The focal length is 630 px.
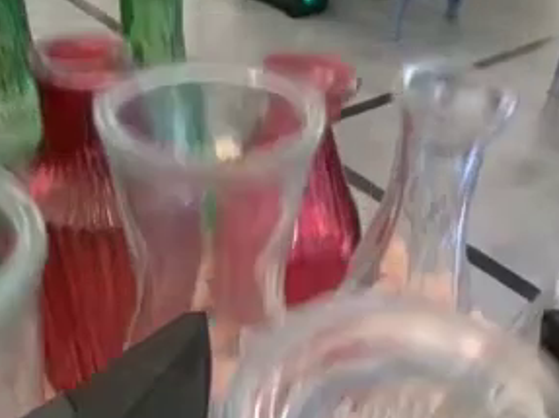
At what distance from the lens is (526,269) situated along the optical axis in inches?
73.85

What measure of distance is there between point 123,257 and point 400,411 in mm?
119

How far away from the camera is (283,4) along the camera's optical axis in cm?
354.7

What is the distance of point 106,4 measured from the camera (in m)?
3.412

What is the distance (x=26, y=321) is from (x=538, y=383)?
0.075m

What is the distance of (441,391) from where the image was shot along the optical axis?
87mm

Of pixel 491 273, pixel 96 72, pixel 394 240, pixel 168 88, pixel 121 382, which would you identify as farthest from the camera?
pixel 491 273

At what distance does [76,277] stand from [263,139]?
0.084m

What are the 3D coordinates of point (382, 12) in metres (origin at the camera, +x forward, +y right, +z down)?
(3.618, 0.593, -1.115)

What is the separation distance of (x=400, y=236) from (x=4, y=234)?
0.135m

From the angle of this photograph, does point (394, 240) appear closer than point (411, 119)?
No

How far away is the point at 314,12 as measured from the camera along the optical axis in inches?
139.82

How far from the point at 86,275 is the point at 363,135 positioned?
2.349 m

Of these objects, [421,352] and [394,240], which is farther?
[394,240]

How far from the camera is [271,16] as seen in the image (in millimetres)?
3474

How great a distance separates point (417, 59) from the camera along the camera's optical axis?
314.0cm

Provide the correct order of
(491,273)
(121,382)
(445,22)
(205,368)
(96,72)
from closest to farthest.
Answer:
(121,382) < (205,368) < (96,72) < (491,273) < (445,22)

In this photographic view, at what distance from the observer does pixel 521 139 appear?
2.541 meters

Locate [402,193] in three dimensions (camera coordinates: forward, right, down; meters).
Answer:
(0.200, 0.039, -0.005)

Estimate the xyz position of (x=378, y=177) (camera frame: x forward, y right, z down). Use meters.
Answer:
(2.243, 0.356, -0.109)

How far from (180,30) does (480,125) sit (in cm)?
15.4

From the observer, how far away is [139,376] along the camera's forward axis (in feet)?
0.259

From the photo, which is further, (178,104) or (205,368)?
(178,104)
